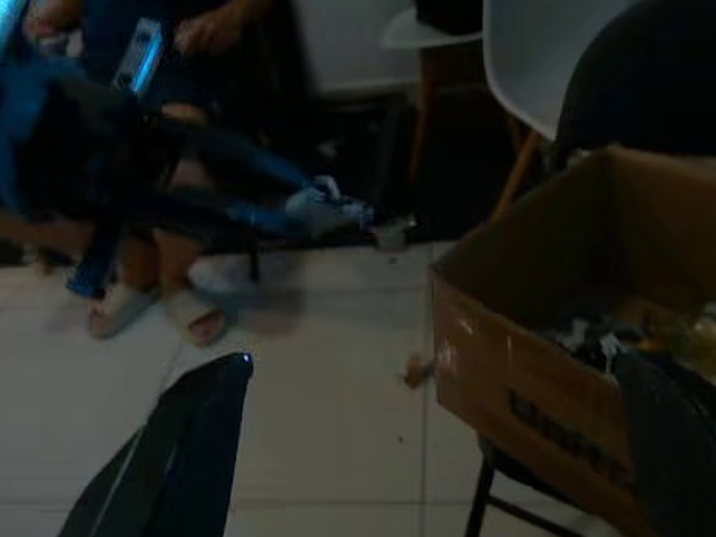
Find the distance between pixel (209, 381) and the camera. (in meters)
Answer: 0.095
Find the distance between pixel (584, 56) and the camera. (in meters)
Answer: 0.658
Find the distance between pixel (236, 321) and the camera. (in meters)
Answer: 1.329
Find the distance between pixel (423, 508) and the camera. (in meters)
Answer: 0.909
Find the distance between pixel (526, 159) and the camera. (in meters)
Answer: 1.250
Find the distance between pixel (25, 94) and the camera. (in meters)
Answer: 0.214
